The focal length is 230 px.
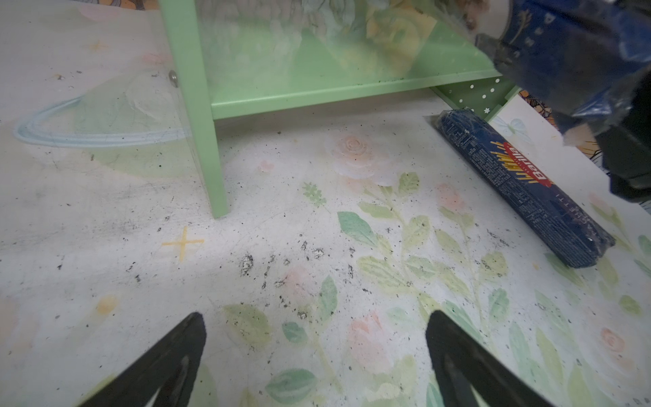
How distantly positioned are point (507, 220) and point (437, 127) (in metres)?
0.178

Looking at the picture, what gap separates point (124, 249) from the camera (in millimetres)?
194

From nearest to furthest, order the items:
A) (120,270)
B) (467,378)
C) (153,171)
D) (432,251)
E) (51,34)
(467,378)
(120,270)
(153,171)
(432,251)
(51,34)

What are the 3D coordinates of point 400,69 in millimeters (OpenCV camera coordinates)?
(73, -104, 201)

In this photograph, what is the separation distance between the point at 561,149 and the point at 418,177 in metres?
0.423

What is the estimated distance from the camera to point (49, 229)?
0.189 metres

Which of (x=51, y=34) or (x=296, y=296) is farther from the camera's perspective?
(x=51, y=34)

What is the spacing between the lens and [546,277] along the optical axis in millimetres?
285

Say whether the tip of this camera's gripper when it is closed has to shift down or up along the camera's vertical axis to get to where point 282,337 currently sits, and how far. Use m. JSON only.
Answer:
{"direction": "down", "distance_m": 0.057}

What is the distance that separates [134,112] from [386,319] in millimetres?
353

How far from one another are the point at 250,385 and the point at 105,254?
0.153 metres

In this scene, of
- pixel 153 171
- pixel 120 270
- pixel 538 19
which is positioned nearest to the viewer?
pixel 538 19

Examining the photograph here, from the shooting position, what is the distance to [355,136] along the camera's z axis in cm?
34.8

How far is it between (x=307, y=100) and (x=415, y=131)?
29.2cm

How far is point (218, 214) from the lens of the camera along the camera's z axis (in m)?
0.216

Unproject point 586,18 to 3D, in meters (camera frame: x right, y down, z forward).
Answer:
(0.122, -0.075, 0.103)

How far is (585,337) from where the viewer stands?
25.2 cm

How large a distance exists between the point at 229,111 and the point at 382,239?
20.0 cm

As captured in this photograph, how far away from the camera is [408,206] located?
29.6 cm

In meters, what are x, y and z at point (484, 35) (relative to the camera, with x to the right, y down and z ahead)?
(0.101, -0.090, 0.138)

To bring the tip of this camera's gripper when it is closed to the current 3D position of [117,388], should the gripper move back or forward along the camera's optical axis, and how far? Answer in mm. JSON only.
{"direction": "back", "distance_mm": 36}

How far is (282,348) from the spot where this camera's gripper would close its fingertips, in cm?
11.2

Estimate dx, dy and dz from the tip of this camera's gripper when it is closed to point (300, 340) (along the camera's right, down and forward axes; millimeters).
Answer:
(-13, 60, 94)

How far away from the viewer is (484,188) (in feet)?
1.152

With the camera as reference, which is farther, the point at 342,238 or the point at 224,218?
the point at 342,238

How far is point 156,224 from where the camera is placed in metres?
0.211

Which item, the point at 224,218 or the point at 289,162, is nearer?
the point at 224,218
